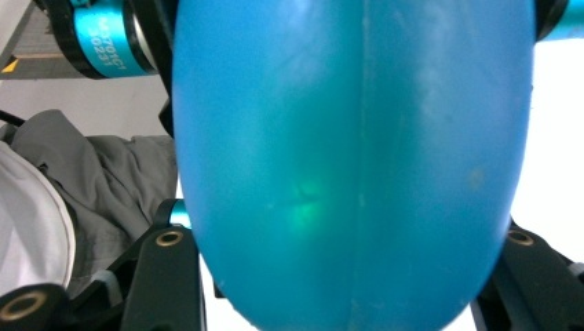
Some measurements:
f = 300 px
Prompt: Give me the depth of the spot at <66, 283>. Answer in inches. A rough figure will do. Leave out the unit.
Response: 12

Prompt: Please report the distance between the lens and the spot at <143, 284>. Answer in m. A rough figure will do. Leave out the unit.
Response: 0.06

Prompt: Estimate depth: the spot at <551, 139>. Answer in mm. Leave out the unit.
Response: 329

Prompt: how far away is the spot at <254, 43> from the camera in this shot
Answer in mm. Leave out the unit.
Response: 42

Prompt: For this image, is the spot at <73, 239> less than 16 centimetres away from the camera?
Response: no

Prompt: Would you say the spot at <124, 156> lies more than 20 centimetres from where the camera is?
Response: yes

